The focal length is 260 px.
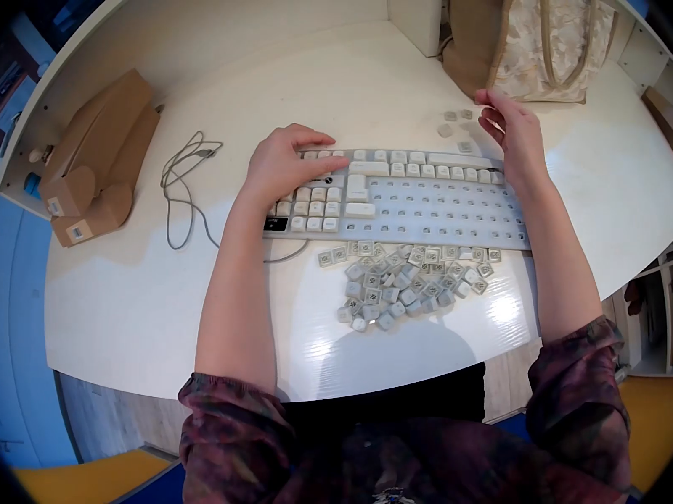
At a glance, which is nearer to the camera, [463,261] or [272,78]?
[463,261]

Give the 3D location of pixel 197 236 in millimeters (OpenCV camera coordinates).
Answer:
(-203, -21, 338)

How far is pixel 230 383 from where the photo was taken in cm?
21.5

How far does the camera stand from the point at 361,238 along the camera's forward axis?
288 mm

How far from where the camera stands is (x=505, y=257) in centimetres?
26.4

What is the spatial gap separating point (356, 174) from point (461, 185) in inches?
5.16

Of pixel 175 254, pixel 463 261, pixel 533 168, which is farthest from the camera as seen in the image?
pixel 175 254

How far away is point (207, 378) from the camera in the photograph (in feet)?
0.701

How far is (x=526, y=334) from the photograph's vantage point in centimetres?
23.8

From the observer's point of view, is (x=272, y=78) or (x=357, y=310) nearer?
(x=357, y=310)

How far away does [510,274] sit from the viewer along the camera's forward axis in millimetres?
258

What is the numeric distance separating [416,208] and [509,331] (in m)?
0.187

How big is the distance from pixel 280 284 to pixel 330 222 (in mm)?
95

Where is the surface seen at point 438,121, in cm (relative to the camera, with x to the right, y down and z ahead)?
(15.4, -19.5, 33.1)

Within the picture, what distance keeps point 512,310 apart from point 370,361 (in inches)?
7.04

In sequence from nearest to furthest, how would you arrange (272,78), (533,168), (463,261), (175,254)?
(533,168)
(463,261)
(175,254)
(272,78)

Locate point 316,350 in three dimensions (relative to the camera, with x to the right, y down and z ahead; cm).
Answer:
(-2.3, 11.1, 27.7)

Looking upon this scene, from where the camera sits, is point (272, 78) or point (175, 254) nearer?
point (175, 254)

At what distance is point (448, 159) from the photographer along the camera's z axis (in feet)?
0.950

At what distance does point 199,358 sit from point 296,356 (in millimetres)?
110

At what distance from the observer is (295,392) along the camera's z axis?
26.6cm

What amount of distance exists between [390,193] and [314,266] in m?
0.124

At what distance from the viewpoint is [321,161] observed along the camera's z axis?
287 millimetres
